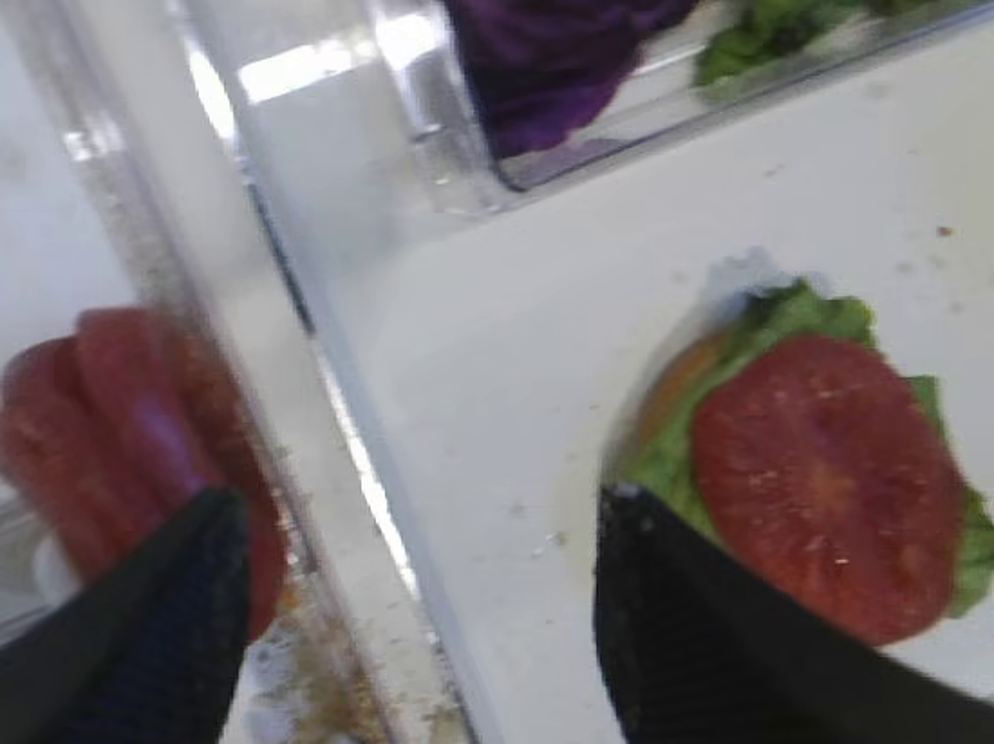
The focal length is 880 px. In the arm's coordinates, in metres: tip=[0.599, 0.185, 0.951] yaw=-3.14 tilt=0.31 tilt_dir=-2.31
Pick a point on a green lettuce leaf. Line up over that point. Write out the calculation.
Green lettuce leaf: pixel (774, 315)
Spot straight below the gripper: (321, 386)
Error right in the image ≈ 0.119 m
Error up in the image ≈ 0.018 m
Image right, in the arm's axes = (cos(yaw), sin(yaw)) = (cos(-3.14), sin(-3.14)) = (-1.000, -0.002)
Image up, in the arm's axes = (-sin(yaw), cos(yaw)) = (0.002, -1.000)
Move = error right × image right + error up × image up = 0.119 × (-1.000, -0.002) + 0.018 × (0.002, -1.000) = (-0.119, -0.018) m
New position = tip + move = (0.599, 0.185) + (-0.119, -0.018) = (0.480, 0.167) m
Distance to move = √((-0.119)² + (-0.018)²) = 0.120 m
Lined up to begin with (within 0.02 m)? 0.120 ≥ 0.02, so no
